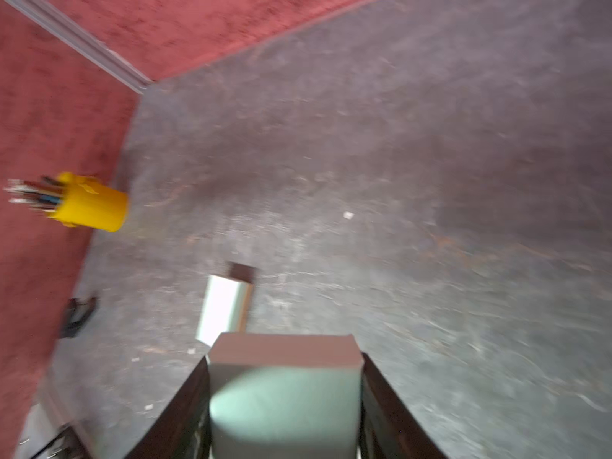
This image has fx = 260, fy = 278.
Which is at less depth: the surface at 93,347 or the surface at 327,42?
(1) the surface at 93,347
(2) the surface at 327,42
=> 2
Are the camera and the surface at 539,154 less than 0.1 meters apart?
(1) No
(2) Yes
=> 1
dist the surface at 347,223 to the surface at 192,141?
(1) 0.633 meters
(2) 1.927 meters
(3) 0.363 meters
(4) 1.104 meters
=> 3
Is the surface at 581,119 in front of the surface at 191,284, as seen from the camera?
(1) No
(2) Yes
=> 2
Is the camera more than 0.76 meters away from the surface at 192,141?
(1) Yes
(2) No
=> 2
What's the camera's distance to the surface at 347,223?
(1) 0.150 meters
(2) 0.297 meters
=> 2
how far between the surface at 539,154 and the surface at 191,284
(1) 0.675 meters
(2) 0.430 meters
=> 2
